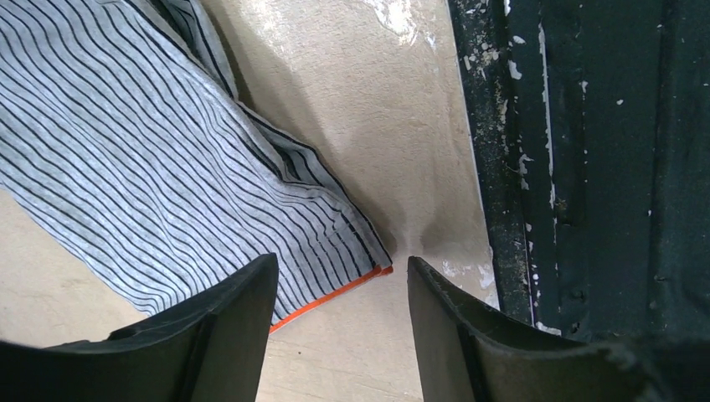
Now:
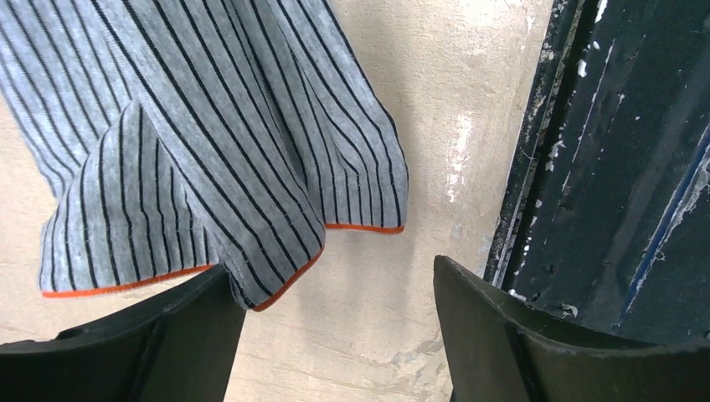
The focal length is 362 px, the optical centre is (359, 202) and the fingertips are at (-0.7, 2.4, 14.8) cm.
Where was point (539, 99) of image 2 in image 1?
[482, 115]
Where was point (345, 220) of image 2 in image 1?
[318, 294]
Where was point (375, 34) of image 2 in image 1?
[289, 109]
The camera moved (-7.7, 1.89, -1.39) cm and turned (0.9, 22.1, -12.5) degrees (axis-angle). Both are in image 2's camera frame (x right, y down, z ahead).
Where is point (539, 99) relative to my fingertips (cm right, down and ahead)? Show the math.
Same point in image 1: (482, 115)
Lens distortion: small
Without the rotation = (482, 115) rotated by (-0.9, -22.1, 12.5) degrees = (353, 138)
Shift in x = 353 − 539 = -186 px
Pixels from centre = 353 − 359 = -6 px
Depth = (focal length × move right − pixels from centre × move ahead) ÷ shift = (362 × (-7.7) − (-6) × (-1.39)) ÷ (-186) = (-2787.4 − 8.34) ÷ (-186) = -2795.74 ÷ (-186) = 15.0 cm
Right of the camera = (x − centre x) × depth ÷ focal length = (539 − 359) × 15.0 ÷ 362 = 7.5 cm
Down from the camera = (y − centre y) × depth ÷ focal length = (99 − 202) × 15.0 ÷ 362 = -4.3 cm
Offset = (right, down, depth) − fingertips = (7.5, -4.3, 15.0) − (-0.7, 2.4, 14.8) = (8.2, -6.7, 0.2) cm
Between the fingers? no
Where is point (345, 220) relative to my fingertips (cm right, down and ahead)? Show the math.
Same point in image 1: (318, 294)
Lens distortion: small
Without the rotation = (318, 294) rotated by (-0.9, -22.1, 12.5) degrees = (138, 284)
Shift in x = 138 − 345 = -207 px
Pixels from centre = 138 − 359 = -221 px
Depth = (focal length × move right − pixels from centre × move ahead) ÷ shift = (362 × (-7.7) − (-221) × (-1.39)) ÷ (-207) = (-2787.4 − 307.19) ÷ (-207) = -3094.59 ÷ (-207) = 14.9 cm
Right of the camera = (x − centre x) × depth ÷ focal length = (345 − 359) × 14.9 ÷ 362 = -0.6 cm
Down from the camera = (y − centre y) × depth ÷ focal length = (220 − 202) × 14.9 ÷ 362 = 0.7 cm
Offset = (right, down, depth) − fingertips = (-0.6, 0.7, 14.9) − (-0.7, 2.4, 14.8) = (0.1, -1.7, 0.1) cm
Between the fingers? maybe
